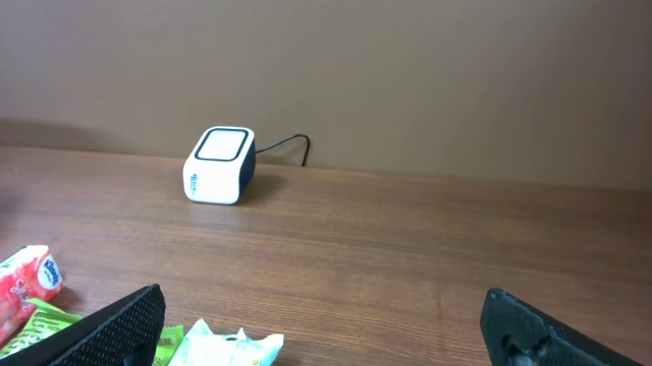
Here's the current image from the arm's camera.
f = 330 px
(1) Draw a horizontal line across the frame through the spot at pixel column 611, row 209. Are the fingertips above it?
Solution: No.
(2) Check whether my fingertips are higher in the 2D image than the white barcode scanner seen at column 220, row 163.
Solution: No.
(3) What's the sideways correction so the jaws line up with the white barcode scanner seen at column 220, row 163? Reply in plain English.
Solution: Probably 15.5 cm to the left.
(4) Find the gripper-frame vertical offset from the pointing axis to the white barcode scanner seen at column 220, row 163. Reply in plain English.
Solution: Move the gripper 10.7 cm down.
